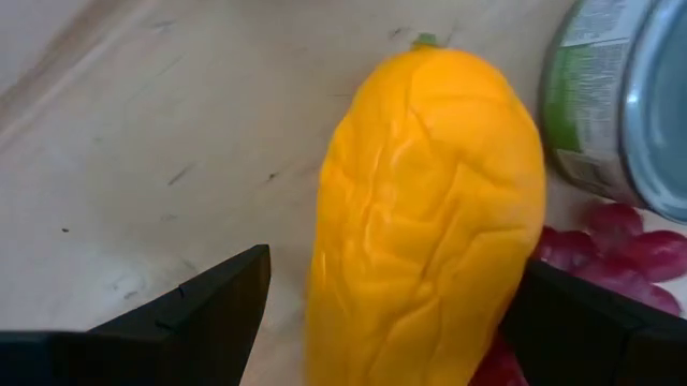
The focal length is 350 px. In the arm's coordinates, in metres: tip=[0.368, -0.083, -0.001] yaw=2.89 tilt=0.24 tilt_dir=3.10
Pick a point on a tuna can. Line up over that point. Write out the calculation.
Tuna can: at (617, 108)
Spot straight below the gripper: (378, 257)
Error right in the picture ≈ 0.062 m
Error up in the picture ≈ 0.046 m
Picture right, in the arm's axes = (cos(yaw), sin(yaw)) = (cos(2.89), sin(2.89)) = (-0.969, 0.249)
Picture up, in the arm's axes = (-sin(yaw), cos(yaw)) = (-0.249, -0.969)
Move = error right · picture right + error up · picture up = 0.062 · (-0.969, 0.249) + 0.046 · (-0.249, -0.969) = (-0.072, -0.029) m
New position = tip + move = (0.368, -0.083) + (-0.072, -0.029) = (0.296, -0.112) m
Length of the move = √((-0.072)² + (-0.029)²) = 0.078 m
Lined up to begin with (within 0.02 m)? 0.078 ≥ 0.02, so no
